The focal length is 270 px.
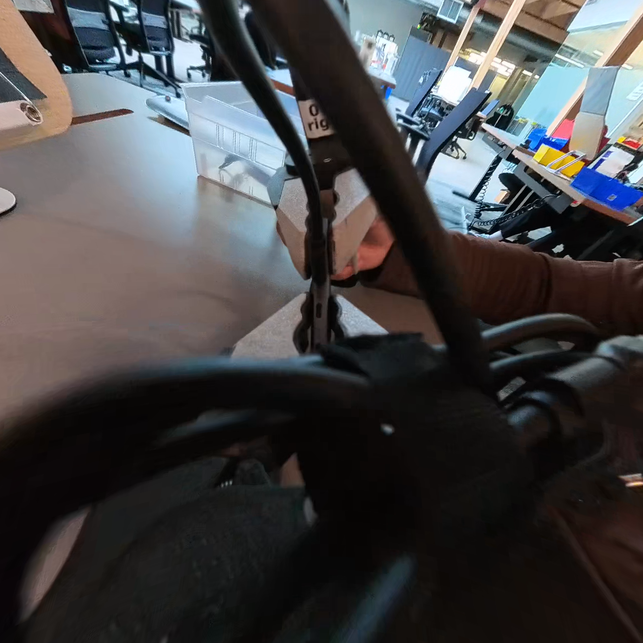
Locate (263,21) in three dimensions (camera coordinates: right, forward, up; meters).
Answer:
(-0.008, 0.037, 0.041)

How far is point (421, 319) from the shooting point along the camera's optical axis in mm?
324

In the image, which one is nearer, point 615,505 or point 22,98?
point 22,98

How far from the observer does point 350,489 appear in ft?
0.174

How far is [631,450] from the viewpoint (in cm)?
25.1

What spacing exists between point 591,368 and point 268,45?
215.7 cm

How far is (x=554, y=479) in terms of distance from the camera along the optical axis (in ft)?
0.199

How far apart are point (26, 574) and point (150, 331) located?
138 millimetres

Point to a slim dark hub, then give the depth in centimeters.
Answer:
[319,313], 12.9 centimeters

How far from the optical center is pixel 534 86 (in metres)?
4.826

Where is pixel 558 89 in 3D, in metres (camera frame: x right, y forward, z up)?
(3.775, 4.304, 3.700)

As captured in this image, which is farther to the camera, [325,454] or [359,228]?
[359,228]

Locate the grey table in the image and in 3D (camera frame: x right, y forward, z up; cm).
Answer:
(104, 243), at (-20.7, 25.8, 7.4)

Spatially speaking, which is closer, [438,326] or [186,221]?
[438,326]

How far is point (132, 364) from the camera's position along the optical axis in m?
0.189

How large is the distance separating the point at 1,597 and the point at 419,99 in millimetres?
3401

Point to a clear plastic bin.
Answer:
(229, 139)

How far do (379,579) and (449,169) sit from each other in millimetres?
5409

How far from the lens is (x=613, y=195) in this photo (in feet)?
5.370

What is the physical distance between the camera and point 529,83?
4.932 m
